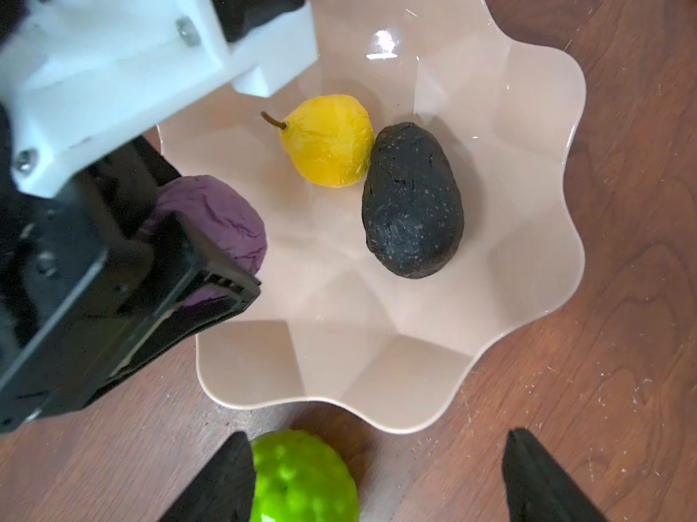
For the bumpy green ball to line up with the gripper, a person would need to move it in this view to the right.
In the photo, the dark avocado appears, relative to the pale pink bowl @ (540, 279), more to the left.
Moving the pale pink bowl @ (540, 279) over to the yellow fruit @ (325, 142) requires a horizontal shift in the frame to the left.
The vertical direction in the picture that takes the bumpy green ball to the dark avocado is up.
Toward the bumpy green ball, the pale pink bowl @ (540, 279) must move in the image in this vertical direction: down.
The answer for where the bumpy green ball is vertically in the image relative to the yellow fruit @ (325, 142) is down.
